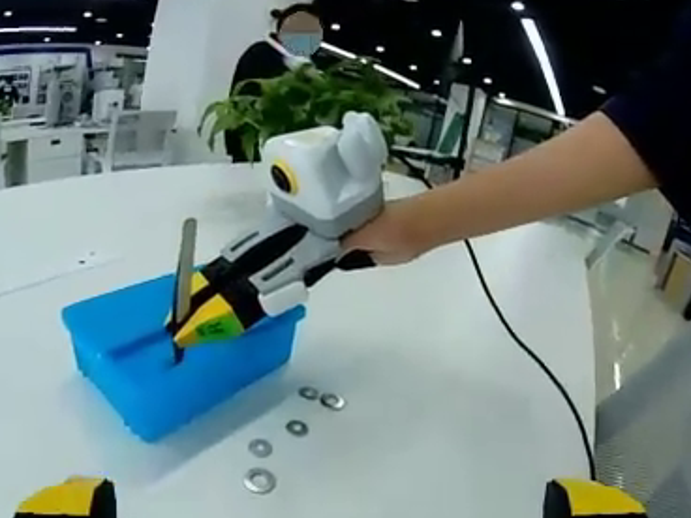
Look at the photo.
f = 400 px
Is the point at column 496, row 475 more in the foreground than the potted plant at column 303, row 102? yes
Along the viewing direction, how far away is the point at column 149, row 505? 17.1 centimeters
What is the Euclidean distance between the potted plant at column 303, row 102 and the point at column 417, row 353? 50.5 centimeters
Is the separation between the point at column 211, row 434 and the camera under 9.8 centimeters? no
